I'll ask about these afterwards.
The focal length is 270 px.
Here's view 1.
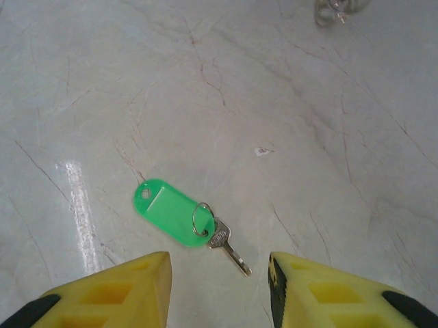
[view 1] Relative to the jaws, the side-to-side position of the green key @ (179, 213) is 2.1 centimetres to the left.
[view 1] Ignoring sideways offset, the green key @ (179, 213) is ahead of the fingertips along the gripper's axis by 4.9 centimetres.
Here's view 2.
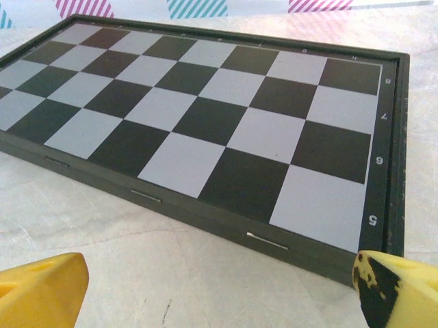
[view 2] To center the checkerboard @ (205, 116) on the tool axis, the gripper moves 0.9 centimetres to the left and 2.0 centimetres up.
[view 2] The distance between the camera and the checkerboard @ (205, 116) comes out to 18.6 centimetres.
